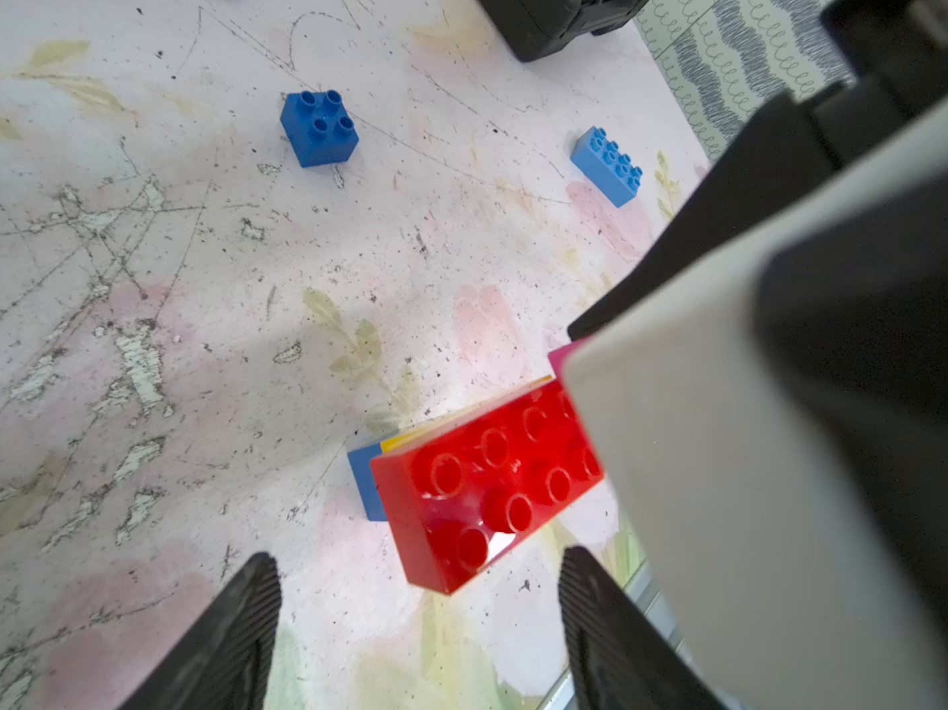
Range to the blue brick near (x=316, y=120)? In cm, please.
24.4 cm.

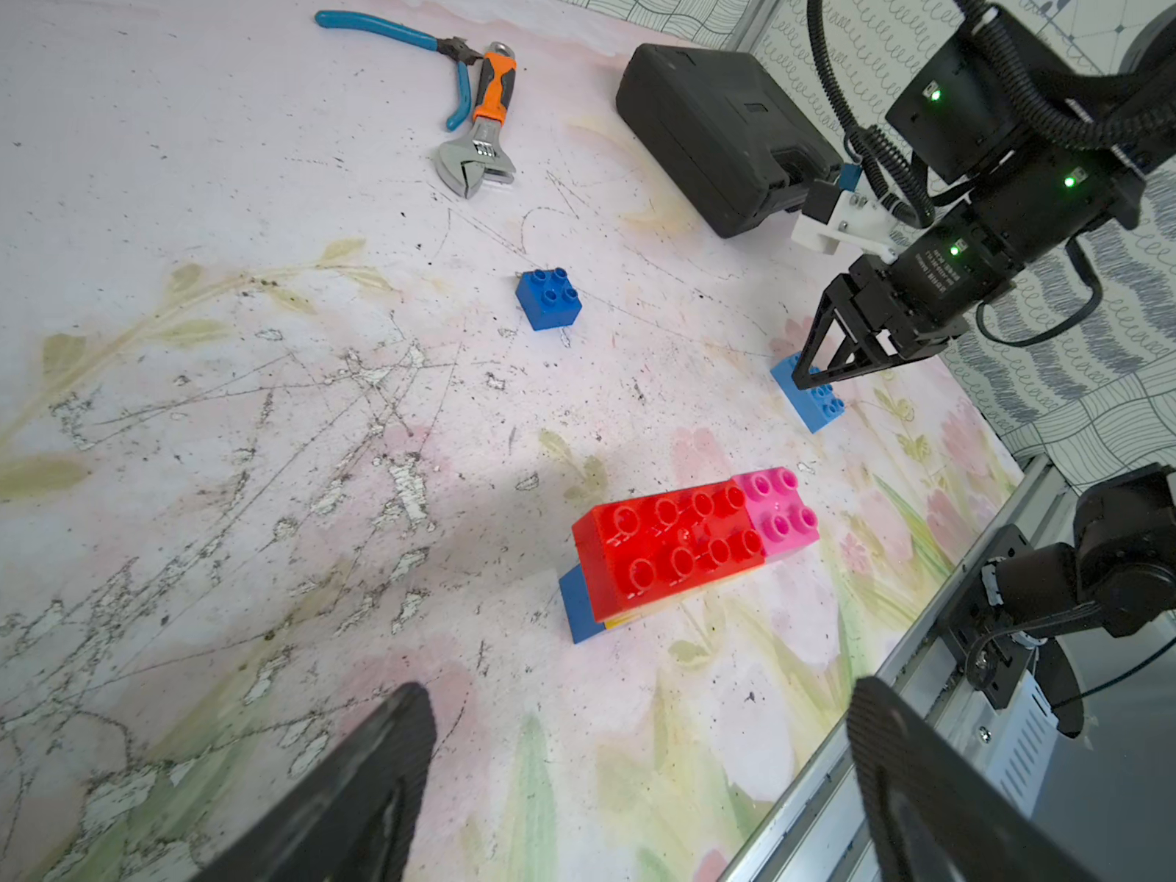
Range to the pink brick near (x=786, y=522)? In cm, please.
18.8 cm.

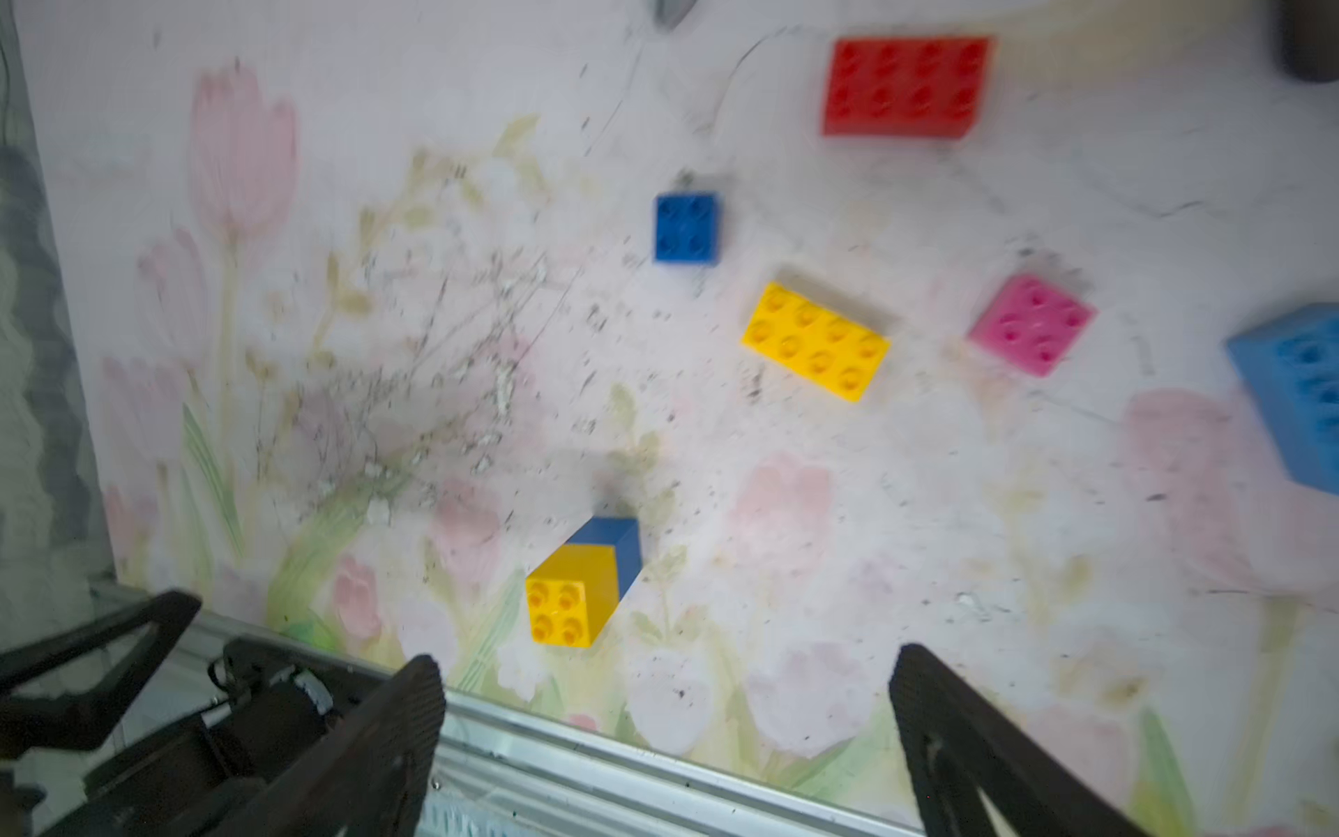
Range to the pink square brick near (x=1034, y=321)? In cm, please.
20.2 cm.

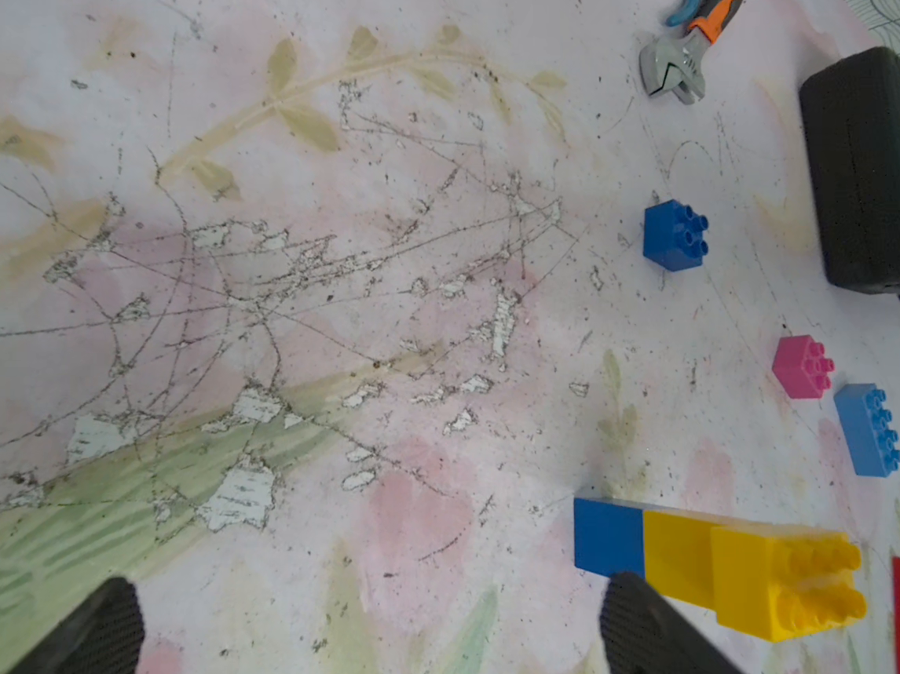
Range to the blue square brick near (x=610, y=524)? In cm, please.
25.3 cm.

